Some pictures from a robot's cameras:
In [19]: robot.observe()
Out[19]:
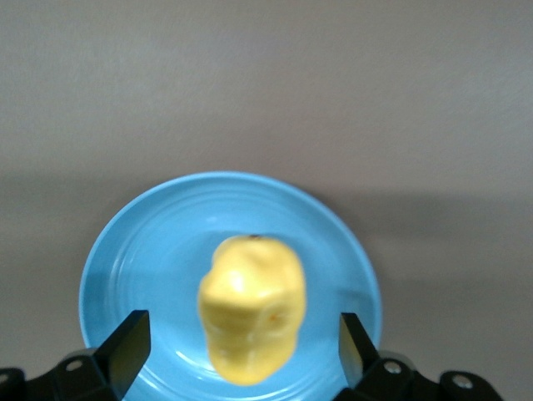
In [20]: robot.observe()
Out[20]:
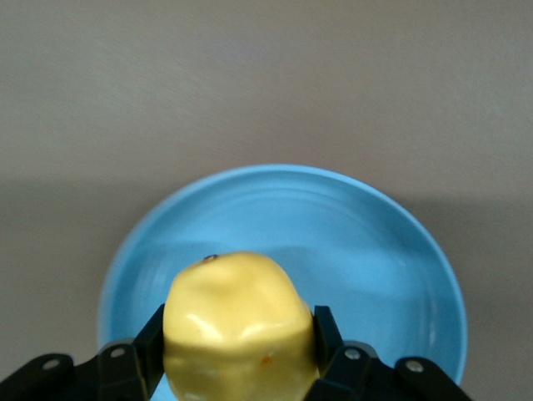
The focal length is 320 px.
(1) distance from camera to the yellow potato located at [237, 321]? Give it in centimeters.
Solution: About 12.1 cm
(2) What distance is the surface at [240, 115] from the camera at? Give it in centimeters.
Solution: About 17.7 cm
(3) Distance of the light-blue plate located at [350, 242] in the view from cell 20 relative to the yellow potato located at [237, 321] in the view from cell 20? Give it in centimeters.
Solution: About 8.4 cm
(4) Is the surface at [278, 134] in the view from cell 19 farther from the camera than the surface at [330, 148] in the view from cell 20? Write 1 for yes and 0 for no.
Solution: 1
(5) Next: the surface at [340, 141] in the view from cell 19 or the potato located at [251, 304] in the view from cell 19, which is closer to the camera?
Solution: The potato located at [251, 304] in the view from cell 19
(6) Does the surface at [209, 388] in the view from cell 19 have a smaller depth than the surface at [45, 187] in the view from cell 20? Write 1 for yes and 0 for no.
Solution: 0
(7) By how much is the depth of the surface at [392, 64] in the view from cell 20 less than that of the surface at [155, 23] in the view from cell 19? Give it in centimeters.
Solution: 3.0 cm
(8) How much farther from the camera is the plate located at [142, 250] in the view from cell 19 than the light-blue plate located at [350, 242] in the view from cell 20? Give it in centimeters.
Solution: 4.1 cm
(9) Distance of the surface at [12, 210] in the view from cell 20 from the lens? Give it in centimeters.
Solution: About 19.2 cm
